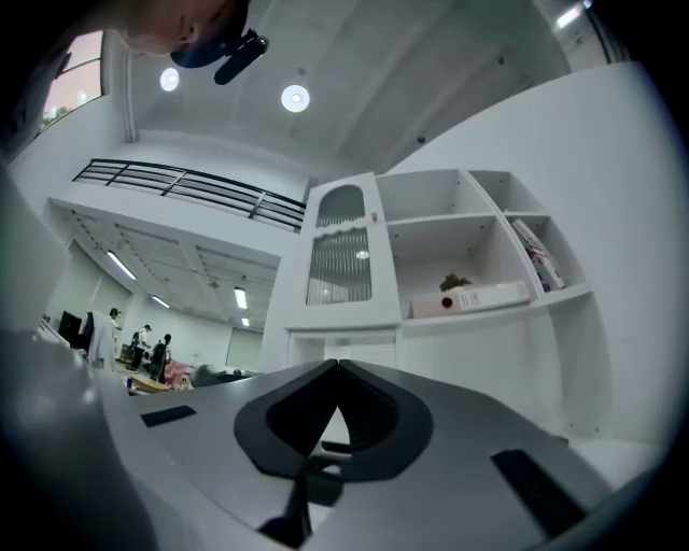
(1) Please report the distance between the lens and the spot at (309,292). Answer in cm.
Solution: Around 44.6 centimetres
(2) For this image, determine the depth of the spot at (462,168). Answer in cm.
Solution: Around 54.3 centimetres
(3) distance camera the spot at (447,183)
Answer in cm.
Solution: Around 60.9 centimetres
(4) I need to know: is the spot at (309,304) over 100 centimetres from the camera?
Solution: No
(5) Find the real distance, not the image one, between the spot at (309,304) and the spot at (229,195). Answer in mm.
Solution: Around 2832 millimetres
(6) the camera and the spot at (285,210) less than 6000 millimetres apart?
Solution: Yes
